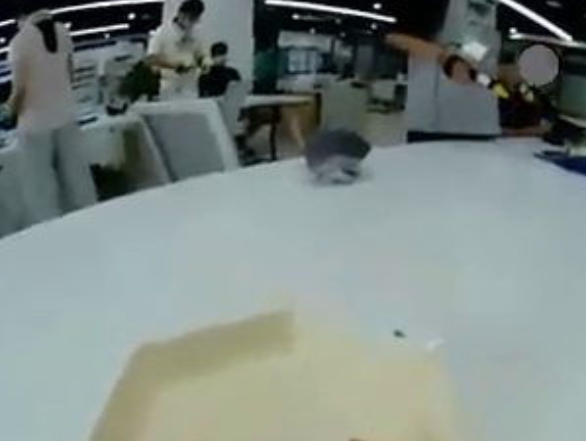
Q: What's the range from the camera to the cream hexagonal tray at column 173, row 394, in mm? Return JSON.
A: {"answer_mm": 240}
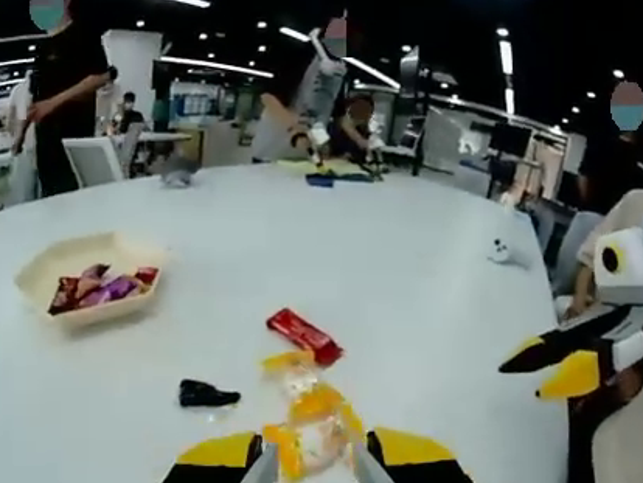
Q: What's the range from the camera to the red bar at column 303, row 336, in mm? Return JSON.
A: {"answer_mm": 315}
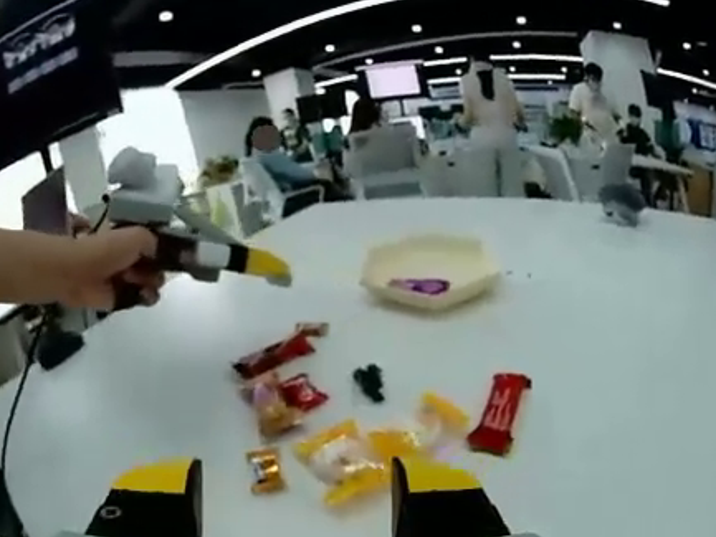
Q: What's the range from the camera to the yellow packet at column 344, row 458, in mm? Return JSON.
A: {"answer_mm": 214}
